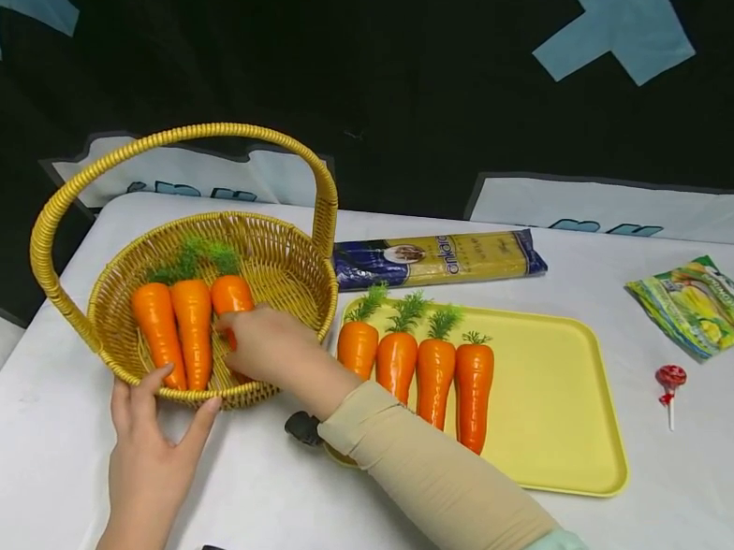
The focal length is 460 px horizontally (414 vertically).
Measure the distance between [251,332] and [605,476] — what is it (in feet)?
1.254

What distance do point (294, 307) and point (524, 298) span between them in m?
0.297

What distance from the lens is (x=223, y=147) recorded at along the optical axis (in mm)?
557

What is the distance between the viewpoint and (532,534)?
29.1 centimetres

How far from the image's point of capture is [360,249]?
0.599 m

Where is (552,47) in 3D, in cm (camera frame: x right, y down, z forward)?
(17.6, -24.2, 43.8)

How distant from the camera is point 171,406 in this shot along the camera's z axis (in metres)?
0.475

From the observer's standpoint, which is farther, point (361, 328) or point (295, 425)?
point (361, 328)

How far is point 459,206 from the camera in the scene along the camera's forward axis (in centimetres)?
64.6

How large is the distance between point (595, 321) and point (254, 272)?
1.440 ft

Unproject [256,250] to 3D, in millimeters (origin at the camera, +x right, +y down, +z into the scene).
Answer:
(-142, -36, 584)

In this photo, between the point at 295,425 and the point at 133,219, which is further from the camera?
the point at 133,219

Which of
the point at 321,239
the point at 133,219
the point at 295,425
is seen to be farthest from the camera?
the point at 133,219

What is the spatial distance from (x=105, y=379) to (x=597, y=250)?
2.149ft

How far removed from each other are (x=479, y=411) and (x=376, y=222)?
328 millimetres

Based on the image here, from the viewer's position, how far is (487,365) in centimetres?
49.2

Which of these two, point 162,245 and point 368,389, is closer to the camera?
point 368,389

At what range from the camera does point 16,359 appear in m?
0.495

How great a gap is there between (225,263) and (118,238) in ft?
0.554

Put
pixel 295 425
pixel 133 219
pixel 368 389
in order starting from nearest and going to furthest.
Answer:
pixel 368 389
pixel 295 425
pixel 133 219

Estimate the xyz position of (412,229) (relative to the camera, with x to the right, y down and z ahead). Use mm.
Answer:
(66, -75, 668)

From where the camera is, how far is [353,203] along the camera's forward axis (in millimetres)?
648

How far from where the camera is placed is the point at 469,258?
59.5 cm
